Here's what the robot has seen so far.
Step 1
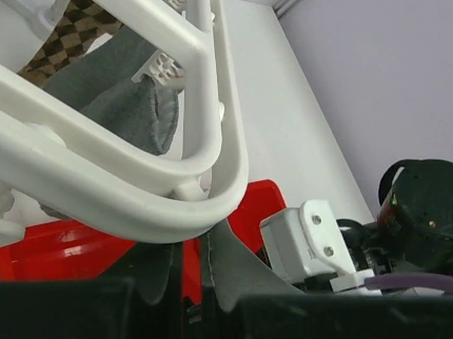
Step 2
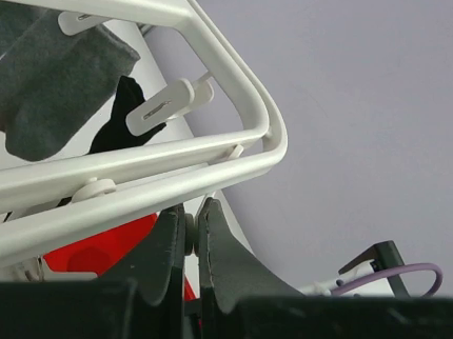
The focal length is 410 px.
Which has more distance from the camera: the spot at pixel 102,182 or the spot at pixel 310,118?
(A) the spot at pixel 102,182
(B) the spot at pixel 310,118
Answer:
B
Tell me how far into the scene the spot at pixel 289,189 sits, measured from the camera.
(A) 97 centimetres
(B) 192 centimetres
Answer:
A
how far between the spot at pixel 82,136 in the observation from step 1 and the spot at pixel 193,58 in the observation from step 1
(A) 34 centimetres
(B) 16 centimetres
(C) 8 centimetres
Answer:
C
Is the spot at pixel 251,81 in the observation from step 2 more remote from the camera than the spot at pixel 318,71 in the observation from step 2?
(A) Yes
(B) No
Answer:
B
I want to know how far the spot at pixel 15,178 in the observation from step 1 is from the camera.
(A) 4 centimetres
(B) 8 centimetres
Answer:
B
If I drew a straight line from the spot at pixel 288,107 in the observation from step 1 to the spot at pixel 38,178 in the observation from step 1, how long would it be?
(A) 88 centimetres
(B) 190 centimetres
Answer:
A
